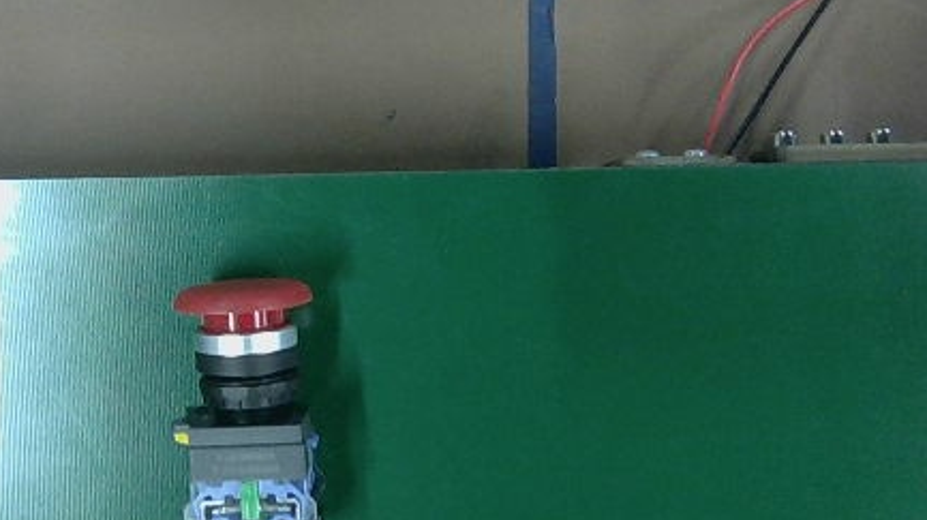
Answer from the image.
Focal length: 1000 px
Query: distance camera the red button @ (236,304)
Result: It's about 27.8cm away.
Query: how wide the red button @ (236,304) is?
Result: About 1.5cm across.
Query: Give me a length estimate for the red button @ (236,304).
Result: I'd put the red button @ (236,304) at 3.6cm.
